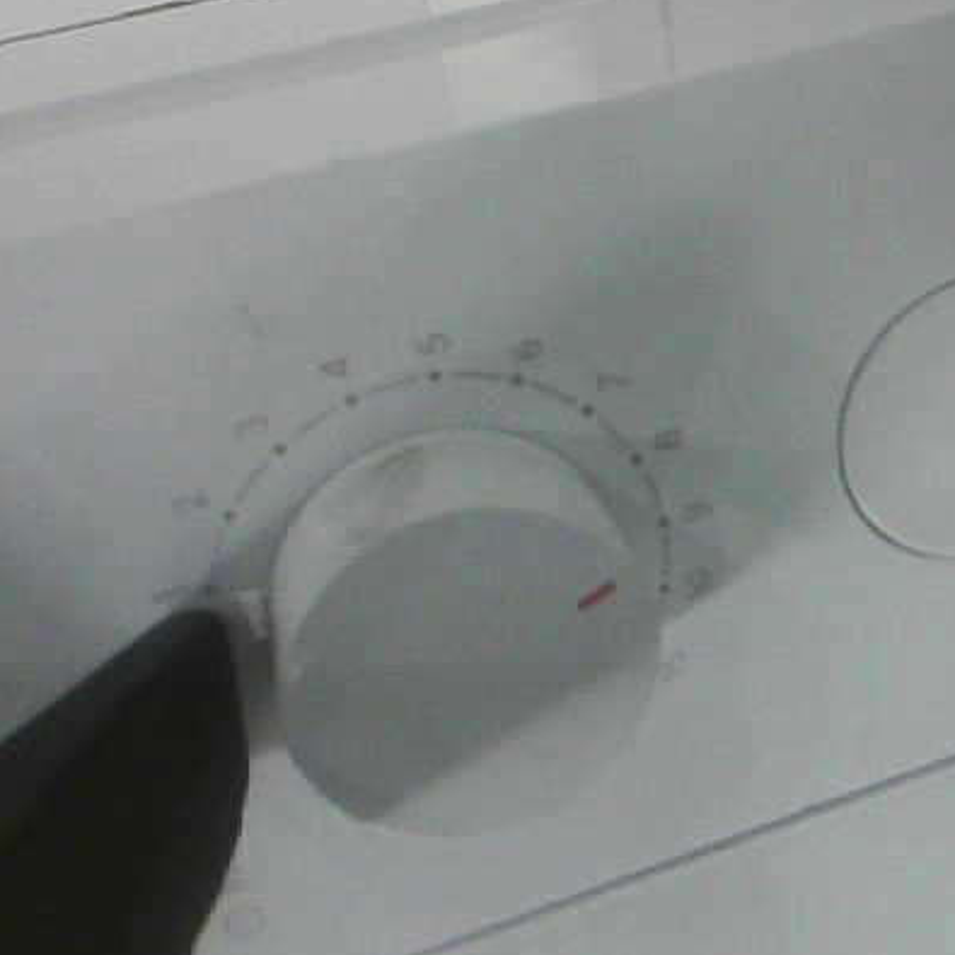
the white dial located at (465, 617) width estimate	4 cm.
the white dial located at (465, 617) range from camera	11 cm.
